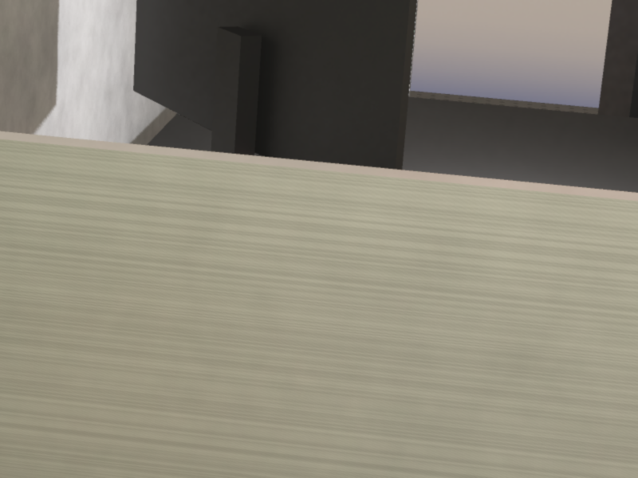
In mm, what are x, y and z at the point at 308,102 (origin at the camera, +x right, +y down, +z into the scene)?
(-11, -140, 1634)

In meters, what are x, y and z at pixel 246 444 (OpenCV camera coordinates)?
(-0.047, 0.132, 1.025)

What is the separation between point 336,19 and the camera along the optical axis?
1.573 metres

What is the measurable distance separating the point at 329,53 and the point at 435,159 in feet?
2.747

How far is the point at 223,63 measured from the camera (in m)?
1.731

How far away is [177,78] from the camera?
74.60 inches

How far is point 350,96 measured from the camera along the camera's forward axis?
156.3cm

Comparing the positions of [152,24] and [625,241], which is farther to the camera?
[152,24]

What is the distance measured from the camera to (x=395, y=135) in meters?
1.500

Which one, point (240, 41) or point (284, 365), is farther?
point (240, 41)

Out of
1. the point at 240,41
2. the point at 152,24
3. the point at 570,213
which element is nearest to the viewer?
the point at 570,213

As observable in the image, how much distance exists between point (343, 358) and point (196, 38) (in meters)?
0.908

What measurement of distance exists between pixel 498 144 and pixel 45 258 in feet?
5.264

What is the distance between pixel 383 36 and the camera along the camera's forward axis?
1.502m

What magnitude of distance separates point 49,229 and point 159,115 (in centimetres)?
168.9

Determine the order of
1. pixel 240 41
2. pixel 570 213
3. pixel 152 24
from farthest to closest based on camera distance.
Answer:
1. pixel 152 24
2. pixel 240 41
3. pixel 570 213

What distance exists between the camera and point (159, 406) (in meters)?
1.025

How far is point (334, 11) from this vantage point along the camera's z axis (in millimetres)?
1574

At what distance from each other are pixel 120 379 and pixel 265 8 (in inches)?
29.64

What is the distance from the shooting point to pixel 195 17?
1.839 m

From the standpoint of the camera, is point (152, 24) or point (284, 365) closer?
point (284, 365)

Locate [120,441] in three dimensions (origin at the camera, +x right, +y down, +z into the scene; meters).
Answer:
(-0.128, 0.131, 1.035)

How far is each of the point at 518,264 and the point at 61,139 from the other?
293mm
